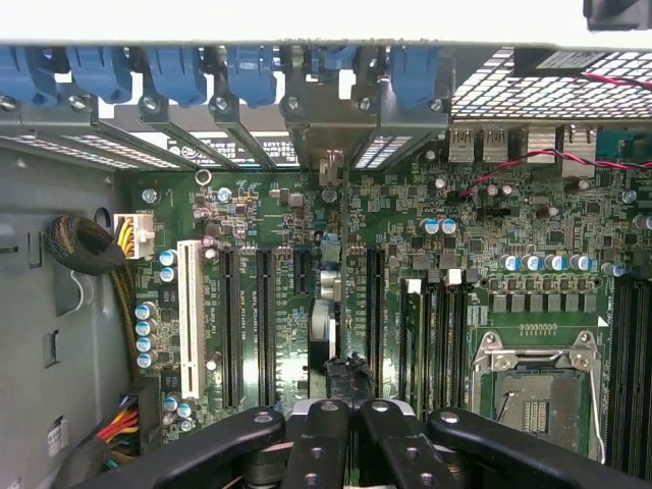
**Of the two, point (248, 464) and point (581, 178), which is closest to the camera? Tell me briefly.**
Between point (248, 464) and point (581, 178), the one more in the foreground is point (248, 464).

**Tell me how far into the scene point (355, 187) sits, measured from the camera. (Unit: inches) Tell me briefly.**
Point (355, 187) sits 8.8 inches from the camera.

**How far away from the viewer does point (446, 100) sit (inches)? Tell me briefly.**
From the viewpoint of this photo, point (446, 100) is 4.5 inches away.

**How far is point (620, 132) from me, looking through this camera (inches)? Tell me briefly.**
Looking through the camera, point (620, 132) is about 8.3 inches away.

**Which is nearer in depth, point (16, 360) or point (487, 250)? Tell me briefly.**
For point (16, 360) versus point (487, 250), closer to the camera is point (16, 360).

